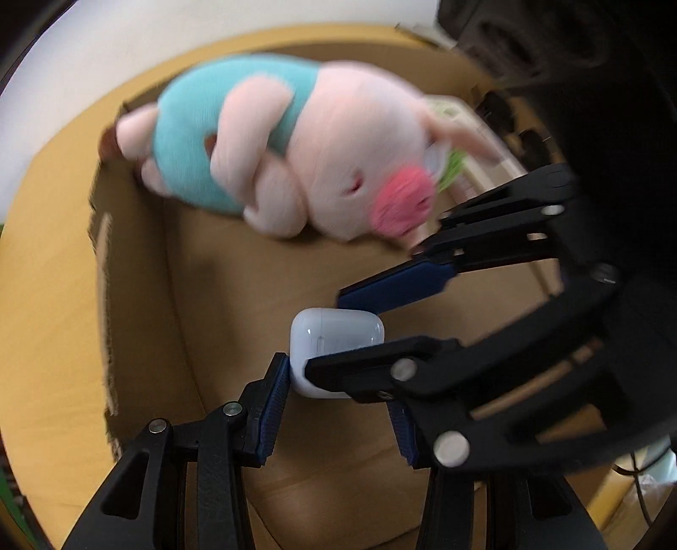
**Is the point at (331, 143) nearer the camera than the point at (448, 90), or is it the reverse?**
The point at (331, 143)

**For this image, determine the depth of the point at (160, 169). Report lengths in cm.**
11.0 cm

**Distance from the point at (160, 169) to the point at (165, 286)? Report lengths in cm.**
6.9 cm

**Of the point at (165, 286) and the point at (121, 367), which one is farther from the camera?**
The point at (165, 286)

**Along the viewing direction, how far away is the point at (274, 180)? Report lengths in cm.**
10.7 cm

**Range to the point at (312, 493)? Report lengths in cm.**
11.5 cm

